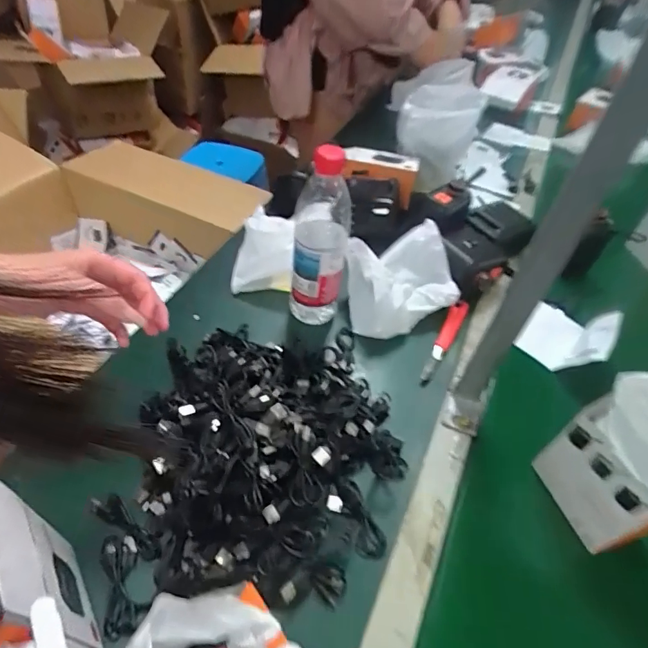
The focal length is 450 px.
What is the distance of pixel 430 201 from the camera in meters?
0.679

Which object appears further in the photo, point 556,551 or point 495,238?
point 495,238

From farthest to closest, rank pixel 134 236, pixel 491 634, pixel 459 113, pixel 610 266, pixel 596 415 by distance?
pixel 134 236
pixel 459 113
pixel 610 266
pixel 491 634
pixel 596 415

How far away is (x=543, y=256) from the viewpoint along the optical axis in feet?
1.399

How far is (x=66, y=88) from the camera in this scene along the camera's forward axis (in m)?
1.639

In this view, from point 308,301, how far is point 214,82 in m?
1.618

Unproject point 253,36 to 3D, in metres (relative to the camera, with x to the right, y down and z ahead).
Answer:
(-0.263, -1.044, 1.700)

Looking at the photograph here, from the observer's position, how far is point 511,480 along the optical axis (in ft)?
1.606

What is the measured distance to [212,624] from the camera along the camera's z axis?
22.9 cm

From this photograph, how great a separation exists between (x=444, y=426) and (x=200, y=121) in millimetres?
2144

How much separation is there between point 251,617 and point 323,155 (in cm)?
41.4

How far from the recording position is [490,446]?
0.495 m

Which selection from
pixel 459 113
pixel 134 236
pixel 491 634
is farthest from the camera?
pixel 134 236

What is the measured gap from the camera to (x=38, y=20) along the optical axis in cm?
175.4

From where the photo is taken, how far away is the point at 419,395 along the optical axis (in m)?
0.547

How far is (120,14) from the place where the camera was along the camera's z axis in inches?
73.96

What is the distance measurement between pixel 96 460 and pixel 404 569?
343 mm

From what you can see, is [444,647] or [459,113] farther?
[459,113]

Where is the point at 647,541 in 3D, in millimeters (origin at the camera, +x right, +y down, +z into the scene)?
(325, 221, 458)

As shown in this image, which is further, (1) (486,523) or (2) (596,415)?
(1) (486,523)

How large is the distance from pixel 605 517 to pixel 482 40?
128.8 centimetres

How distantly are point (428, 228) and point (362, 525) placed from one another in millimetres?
402

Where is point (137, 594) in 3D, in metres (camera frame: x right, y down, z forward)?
(-0.168, 0.243, 0.380)
